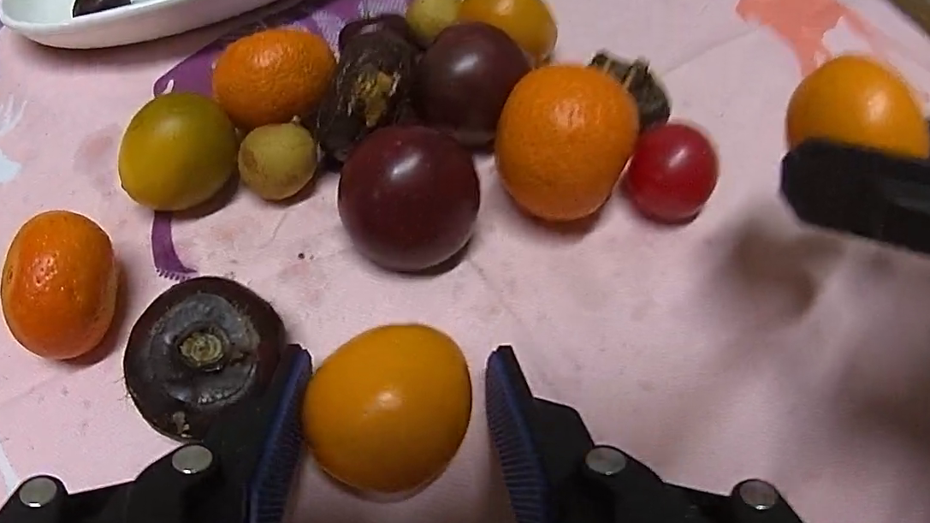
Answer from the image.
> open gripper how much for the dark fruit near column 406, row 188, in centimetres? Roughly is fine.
I'd say 4 centimetres.
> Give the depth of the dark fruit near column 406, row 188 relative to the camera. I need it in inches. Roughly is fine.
About 5 inches from the camera.
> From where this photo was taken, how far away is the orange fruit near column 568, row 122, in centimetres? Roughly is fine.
13 centimetres from the camera.
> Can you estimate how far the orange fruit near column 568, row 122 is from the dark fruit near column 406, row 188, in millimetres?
That's roughly 45 millimetres.
